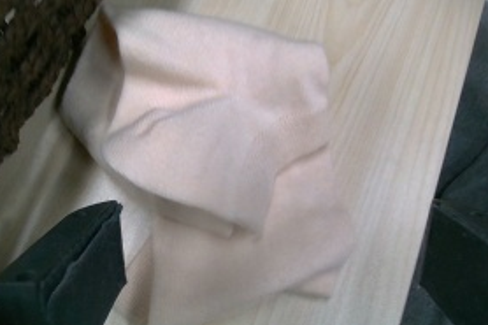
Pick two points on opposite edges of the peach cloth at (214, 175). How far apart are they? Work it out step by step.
True size ≈ 11.5 cm
Edges: (176, 15), (245, 304)
Size in pixels = √((245 − 176)² + (304 − 15)²) = 297 px
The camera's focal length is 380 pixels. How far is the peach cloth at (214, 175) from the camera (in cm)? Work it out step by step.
Distance from the camera = focal length × true size / size in pixels = 380 × 11.5 / 297 = 14.7 cm
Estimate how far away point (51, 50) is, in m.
0.14
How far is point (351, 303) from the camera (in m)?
0.16
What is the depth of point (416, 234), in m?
0.17
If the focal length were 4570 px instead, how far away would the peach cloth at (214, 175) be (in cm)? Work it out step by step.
Distance from the camera = focal length × true size / size in pixels = 4570 × 11.5 / 297 = 177.0 cm
